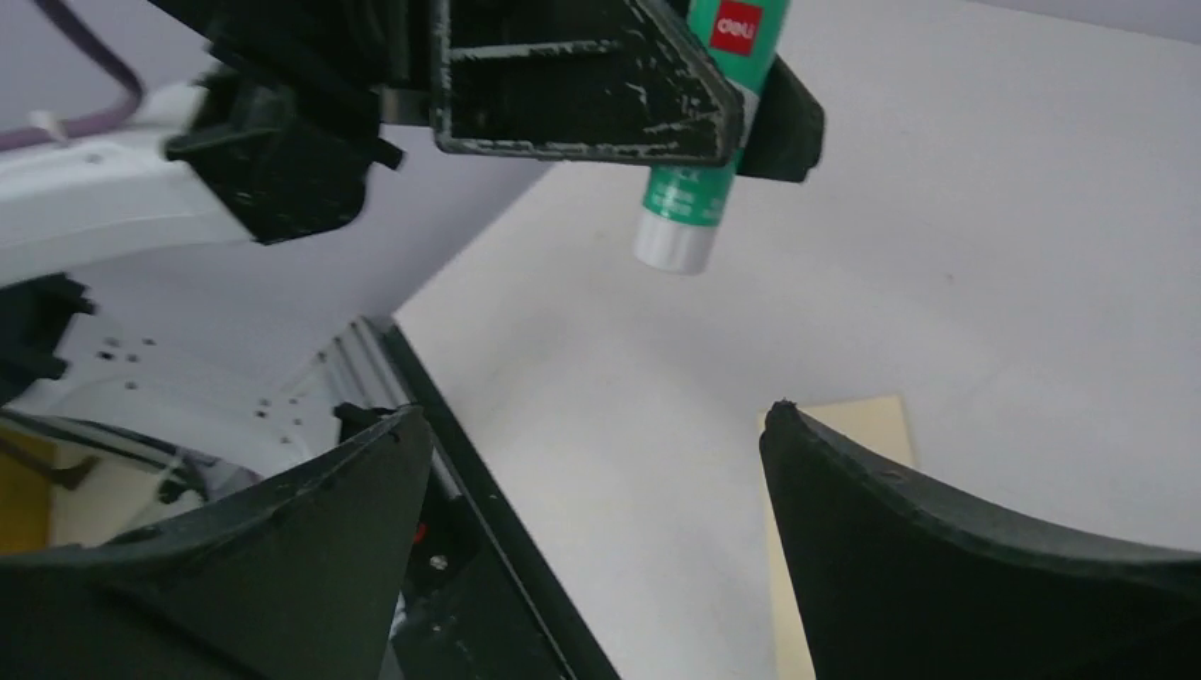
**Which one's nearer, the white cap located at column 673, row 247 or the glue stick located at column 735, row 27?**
the glue stick

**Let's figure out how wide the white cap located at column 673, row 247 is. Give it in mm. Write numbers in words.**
eleven millimetres

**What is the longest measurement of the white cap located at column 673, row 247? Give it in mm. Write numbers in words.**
seventeen millimetres

